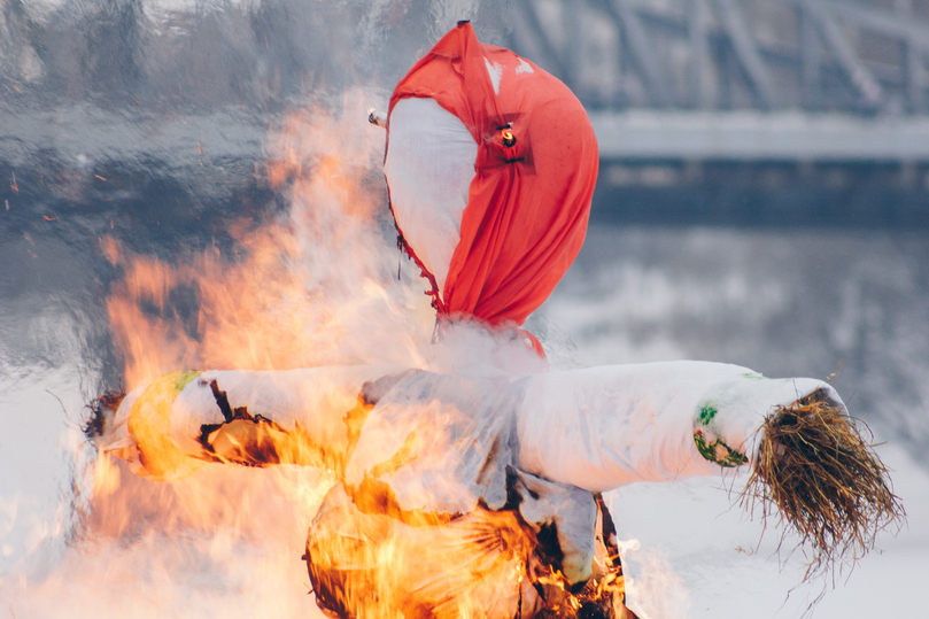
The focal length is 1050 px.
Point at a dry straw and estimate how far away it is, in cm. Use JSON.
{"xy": [822, 482], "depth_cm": 141.8}
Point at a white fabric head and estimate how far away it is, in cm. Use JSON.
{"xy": [430, 179], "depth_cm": 175.5}
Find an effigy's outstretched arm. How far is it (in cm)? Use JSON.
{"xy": [650, 420], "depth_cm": 159.4}
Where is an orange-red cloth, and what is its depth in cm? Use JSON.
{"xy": [509, 177], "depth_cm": 174.0}
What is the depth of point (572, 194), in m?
1.785
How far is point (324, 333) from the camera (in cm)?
220.5
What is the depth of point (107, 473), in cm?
234.8
